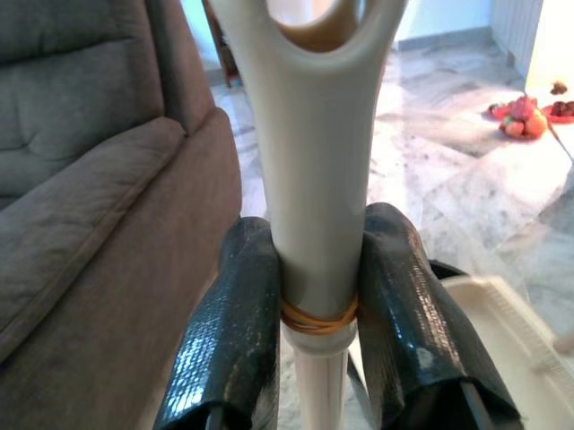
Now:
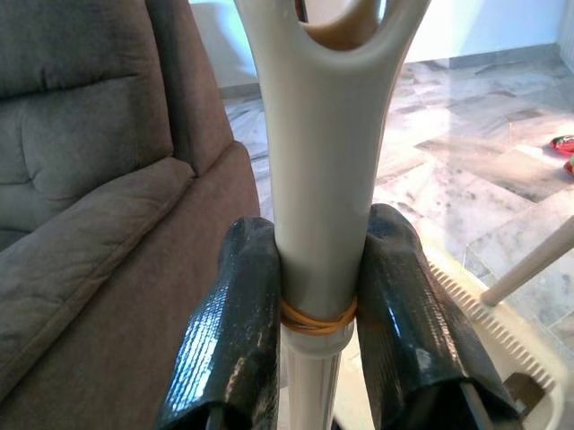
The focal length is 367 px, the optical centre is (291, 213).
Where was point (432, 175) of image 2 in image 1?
[390, 142]
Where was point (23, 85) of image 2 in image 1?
[17, 50]
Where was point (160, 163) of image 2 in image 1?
[155, 120]
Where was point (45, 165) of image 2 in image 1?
[43, 126]
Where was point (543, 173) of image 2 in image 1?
[482, 134]
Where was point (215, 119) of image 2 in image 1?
[201, 84]
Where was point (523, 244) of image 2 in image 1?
[469, 191]
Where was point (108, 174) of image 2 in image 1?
[108, 131]
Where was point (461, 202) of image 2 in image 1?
[416, 162]
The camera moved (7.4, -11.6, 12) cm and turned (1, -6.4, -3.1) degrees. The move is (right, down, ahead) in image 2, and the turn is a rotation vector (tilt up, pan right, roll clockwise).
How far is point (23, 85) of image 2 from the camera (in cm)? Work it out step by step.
In image 1: (17, 50)
Lens distortion: small
Without the rotation = (17, 50) rotated by (-1, 6.4, 3.1) degrees = (86, 56)
Parallax in x = 86 - 23 = 63 px
Pixels from centre = 86 - 291 = -205 px
Depth = (focal length * move right - pixels from centre * move ahead) / parallax = (367 * 7.4 - (-205) * 12) / 63 = (2715.8 - (-2460)) / 63 = 5175.8 / 63 = 82.2 cm
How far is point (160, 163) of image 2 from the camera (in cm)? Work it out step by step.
In image 1: (155, 120)
Lens distortion: small
Without the rotation = (155, 120) rotated by (-1, 6.4, 3.1) degrees = (205, 124)
Parallax in x = 205 - 160 = 45 px
Pixels from centre = 205 - 291 = -86 px
Depth = (focal length * move right - pixels from centre * move ahead) / parallax = (367 * 7.4 - (-86) * 12) / 45 = (2715.8 - (-1032)) / 45 = 3747.8 / 45 = 83.3 cm
